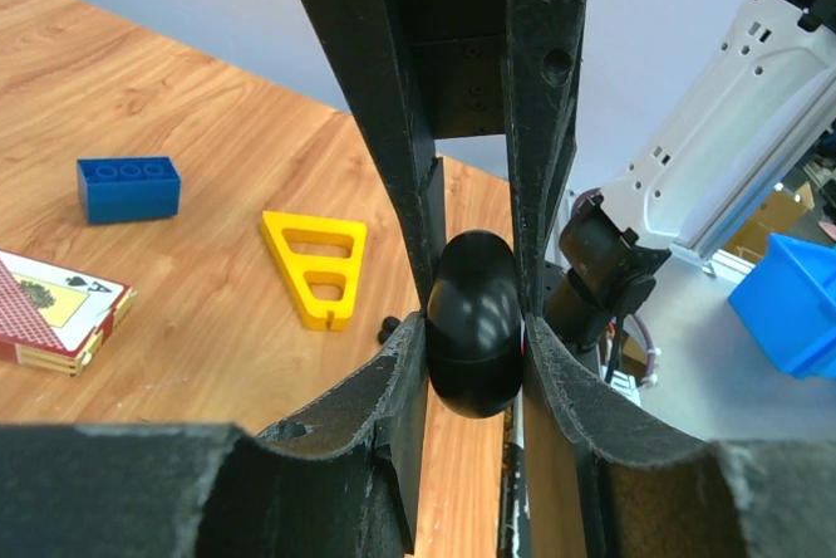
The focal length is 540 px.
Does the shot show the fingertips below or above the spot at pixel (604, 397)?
above
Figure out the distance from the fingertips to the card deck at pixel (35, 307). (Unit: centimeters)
33.2 centimeters
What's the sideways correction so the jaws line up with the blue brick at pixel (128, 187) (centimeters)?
27.3 centimeters to the left
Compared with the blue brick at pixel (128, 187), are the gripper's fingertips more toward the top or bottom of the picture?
bottom
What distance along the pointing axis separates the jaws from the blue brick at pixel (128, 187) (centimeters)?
22.4 centimeters
